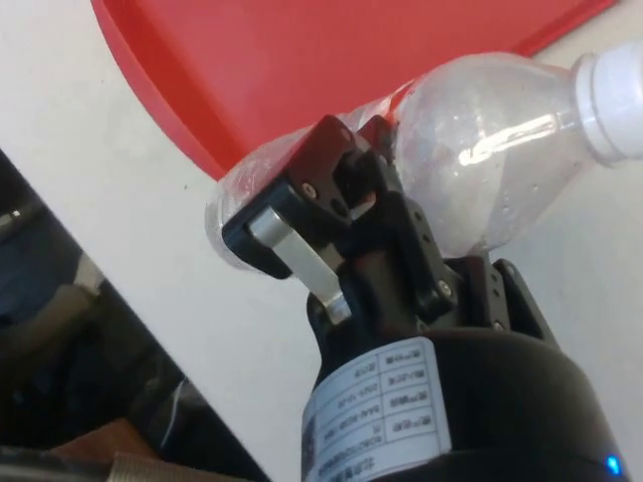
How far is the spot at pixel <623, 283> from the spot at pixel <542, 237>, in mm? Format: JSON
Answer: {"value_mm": 68}
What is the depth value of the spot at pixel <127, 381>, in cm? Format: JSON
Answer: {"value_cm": 196.6}
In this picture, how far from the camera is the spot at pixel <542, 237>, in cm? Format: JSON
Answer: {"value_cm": 46.5}
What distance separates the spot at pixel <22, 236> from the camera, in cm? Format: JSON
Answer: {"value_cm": 195.0}
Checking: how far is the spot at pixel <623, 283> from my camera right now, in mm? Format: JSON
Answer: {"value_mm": 459}
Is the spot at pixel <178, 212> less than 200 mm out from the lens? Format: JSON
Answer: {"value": false}
